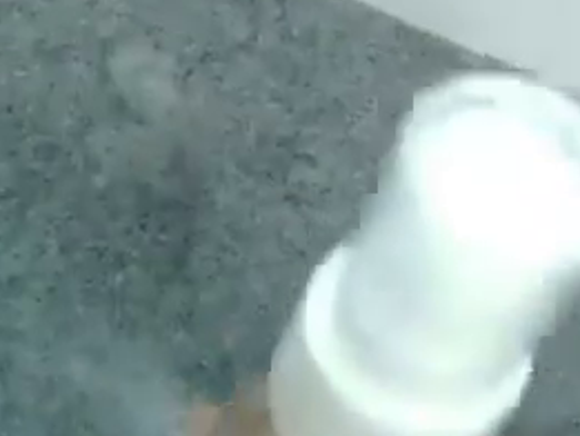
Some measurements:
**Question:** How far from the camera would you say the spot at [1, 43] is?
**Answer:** 28.0 cm

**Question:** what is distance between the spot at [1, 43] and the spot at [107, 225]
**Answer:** 6.8 cm

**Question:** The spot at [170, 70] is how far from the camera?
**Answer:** 27.8 cm

